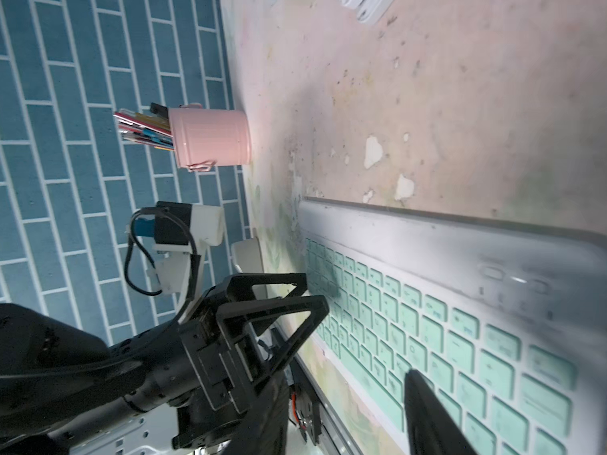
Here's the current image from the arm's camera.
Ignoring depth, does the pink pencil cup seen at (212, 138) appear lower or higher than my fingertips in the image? higher
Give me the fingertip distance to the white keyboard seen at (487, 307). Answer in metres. 0.067 metres
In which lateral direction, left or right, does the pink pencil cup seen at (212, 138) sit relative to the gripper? left
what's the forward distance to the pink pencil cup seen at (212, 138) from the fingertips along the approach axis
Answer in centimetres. 38.4 centimetres
